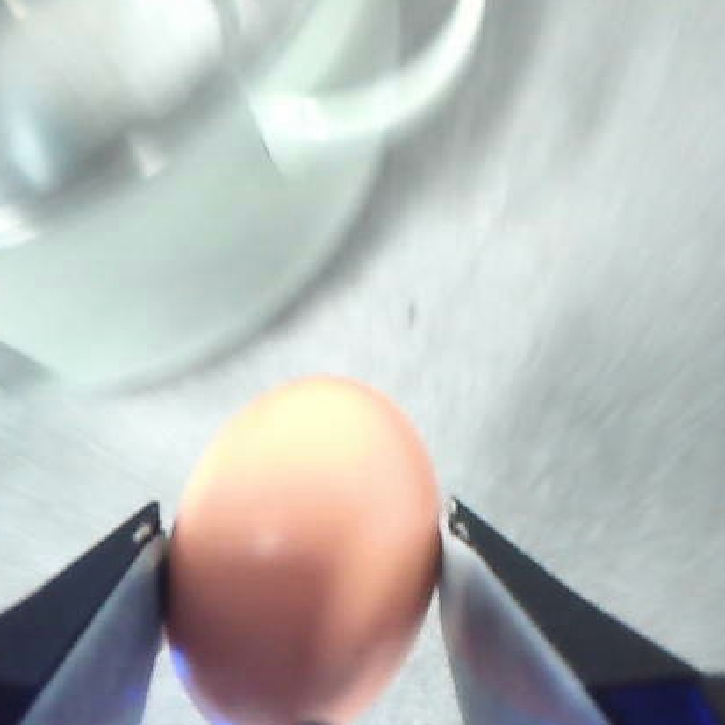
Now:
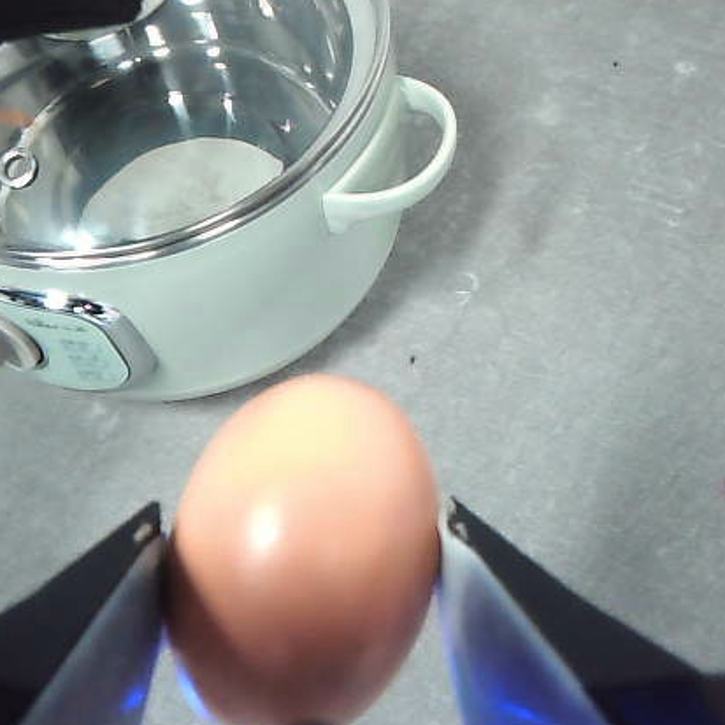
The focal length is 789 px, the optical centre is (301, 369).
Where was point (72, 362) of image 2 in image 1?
out of view
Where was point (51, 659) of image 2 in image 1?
on the gripper
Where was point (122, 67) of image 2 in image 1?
out of view
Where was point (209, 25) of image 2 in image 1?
out of view
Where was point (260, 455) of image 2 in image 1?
moved
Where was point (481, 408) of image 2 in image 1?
[509, 383]
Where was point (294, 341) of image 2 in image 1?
[240, 312]
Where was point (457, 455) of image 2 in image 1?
[474, 453]
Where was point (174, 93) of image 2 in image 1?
out of view
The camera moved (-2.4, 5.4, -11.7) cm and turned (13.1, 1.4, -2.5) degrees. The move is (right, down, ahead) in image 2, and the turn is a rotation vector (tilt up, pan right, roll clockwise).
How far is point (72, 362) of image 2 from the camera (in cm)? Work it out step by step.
Same point in image 1: out of view, so can't triangulate
Depth by eye ≈ 34.7 cm
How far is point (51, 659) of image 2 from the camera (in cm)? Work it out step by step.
Same point in image 1: it moves with the camera, so can't triangulate
Depth by eye ≈ 8.2 cm
